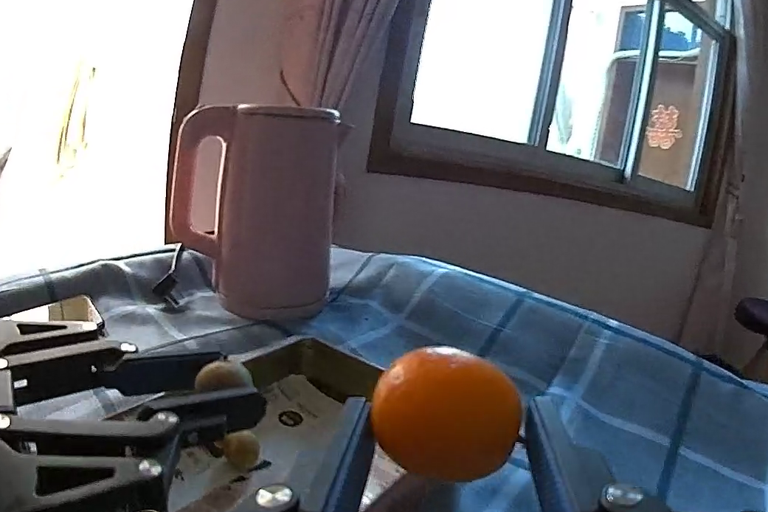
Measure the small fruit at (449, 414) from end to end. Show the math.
Actual span ≈ 3.7 cm
Edges: (372, 396), (518, 430)
Span in the image = √((518 − 372)² + (430 − 396)²) = 150 px
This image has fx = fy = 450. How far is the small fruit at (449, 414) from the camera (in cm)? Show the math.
Distance from the camera = focal length × actual span / span in the image = 450 × 3.7 / 150 = 11.1 cm
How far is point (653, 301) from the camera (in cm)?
210.9
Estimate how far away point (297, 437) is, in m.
0.30
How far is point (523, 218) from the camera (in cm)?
154.4
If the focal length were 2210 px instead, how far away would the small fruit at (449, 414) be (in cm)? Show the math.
Distance from the camera = focal length × actual span / span in the image = 2210 × 3.7 / 150 = 54.5 cm
